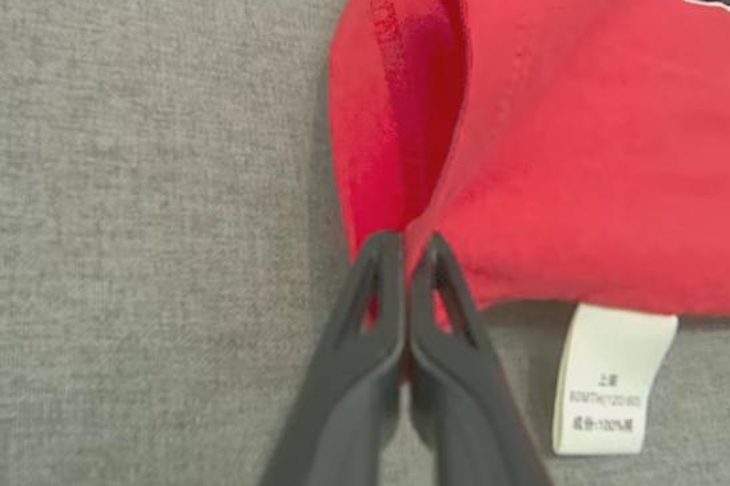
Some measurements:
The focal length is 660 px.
Actual length of the white care label @ (618, 339), please.
3.5 cm

Please give distance of the white care label @ (618, 339) from the garment @ (666, 99).
8.7 cm

between the white care label @ (618, 339) and the garment @ (666, 99) which is further from camera
the garment

